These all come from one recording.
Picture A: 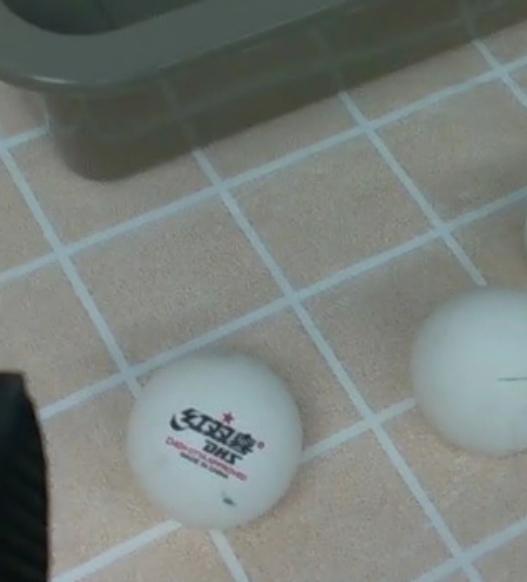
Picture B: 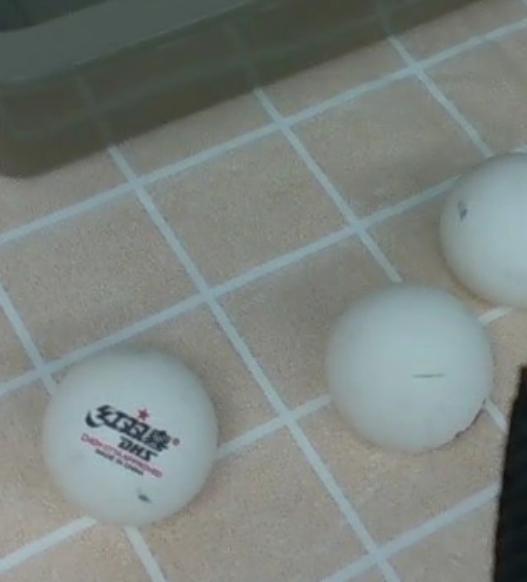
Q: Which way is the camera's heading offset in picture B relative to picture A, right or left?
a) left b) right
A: b
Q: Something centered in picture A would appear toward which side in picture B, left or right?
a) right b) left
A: b
